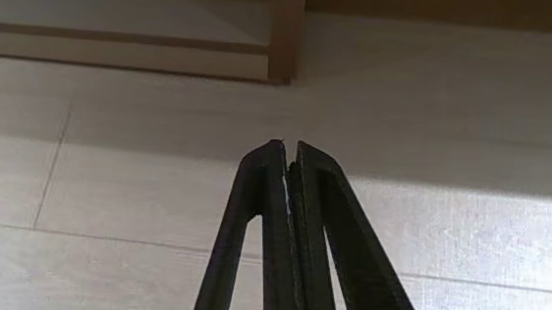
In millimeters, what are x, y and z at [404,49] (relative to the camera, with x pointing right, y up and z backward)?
(176, 146, -913)

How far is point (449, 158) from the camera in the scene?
0.829 m

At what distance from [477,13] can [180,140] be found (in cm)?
46.7

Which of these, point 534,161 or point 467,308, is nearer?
point 467,308

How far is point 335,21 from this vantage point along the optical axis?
3.070 feet

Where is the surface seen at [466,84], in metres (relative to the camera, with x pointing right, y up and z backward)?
(0.254, 0.094, -0.887)

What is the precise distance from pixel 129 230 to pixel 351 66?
376 millimetres

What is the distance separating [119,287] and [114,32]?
1.077ft

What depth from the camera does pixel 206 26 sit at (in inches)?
32.68

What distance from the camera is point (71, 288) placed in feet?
2.371

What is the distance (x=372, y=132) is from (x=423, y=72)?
0.407 ft

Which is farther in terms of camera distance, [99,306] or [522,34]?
[522,34]

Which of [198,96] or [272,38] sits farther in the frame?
[198,96]

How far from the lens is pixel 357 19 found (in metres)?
0.937

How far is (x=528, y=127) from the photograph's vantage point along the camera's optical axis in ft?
2.809

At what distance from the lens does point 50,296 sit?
0.716 meters

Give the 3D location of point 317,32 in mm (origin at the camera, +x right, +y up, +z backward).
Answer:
(57, 172, -920)

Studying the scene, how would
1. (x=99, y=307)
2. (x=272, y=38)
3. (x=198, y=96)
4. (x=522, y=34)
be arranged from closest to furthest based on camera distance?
1. (x=99, y=307)
2. (x=272, y=38)
3. (x=198, y=96)
4. (x=522, y=34)

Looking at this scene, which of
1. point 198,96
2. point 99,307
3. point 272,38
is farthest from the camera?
point 198,96

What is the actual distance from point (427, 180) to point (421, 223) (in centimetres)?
5.9

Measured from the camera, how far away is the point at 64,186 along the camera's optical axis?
2.589ft

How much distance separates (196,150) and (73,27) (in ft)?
0.744

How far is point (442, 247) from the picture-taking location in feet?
2.521
